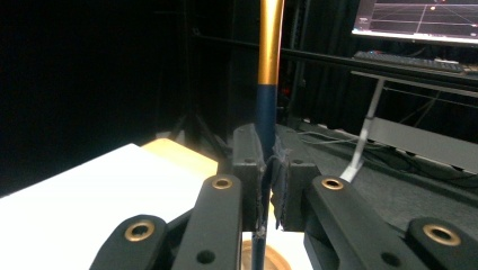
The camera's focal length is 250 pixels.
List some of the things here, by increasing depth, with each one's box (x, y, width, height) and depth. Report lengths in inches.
black keyboard: [354, 52, 109, 21]; 42.0 in
computer monitor: [352, 0, 126, 47]; 44.6 in
desk with white legs: [340, 71, 138, 111]; 52.2 in

